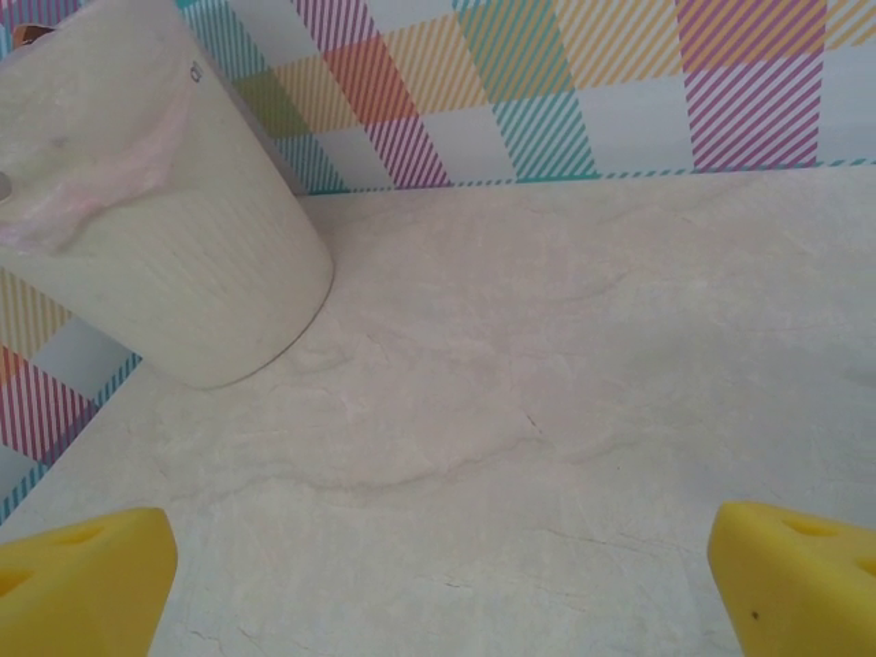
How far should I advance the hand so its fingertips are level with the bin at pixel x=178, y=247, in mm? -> To be level with the bin at pixel x=178, y=247, the gripper must still advance 341 millimetres.
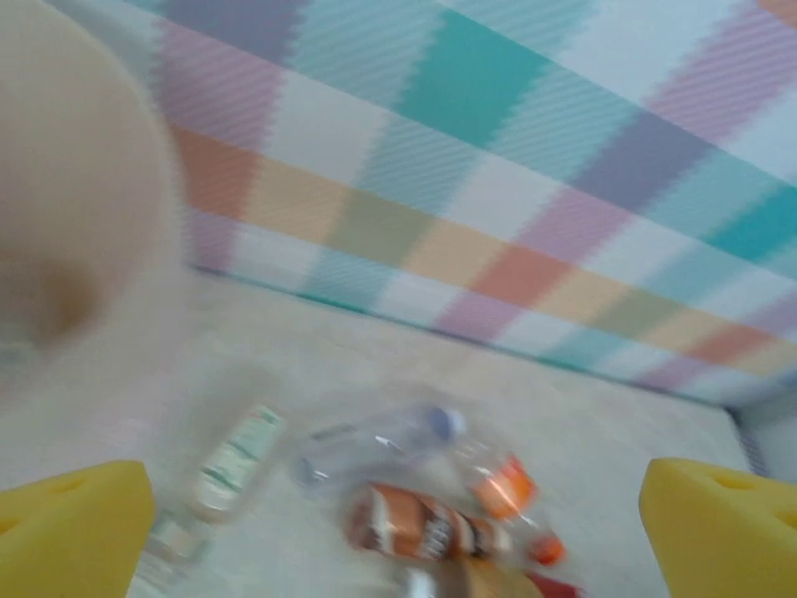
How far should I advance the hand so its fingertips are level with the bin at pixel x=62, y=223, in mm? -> To be level with the bin at pixel x=62, y=223, the gripper must still advance 223 millimetres.
